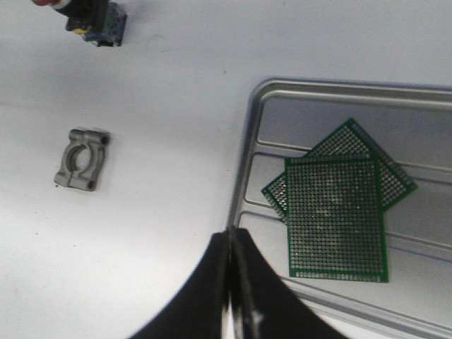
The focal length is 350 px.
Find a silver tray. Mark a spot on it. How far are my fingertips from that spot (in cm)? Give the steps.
Where the fingertips would meet: pixel (232, 256), depth ≈ 11.7 cm
Silver tray: pixel (294, 114), depth ≈ 25.3 cm
Ahead = object depth − fingertip depth = 25.3 − 11.7 = 13.6 cm
Right of the fingertips ≈ 4.8 cm
Down from the fingertips ≈ -6.6 cm
Distance = √(ahead² + right² + down²) = √(13.6² + 4.8² + (-6.6)²) = 15.9 cm
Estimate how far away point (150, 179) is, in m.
0.293
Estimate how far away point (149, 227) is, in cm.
28.5
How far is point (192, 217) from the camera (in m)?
0.272
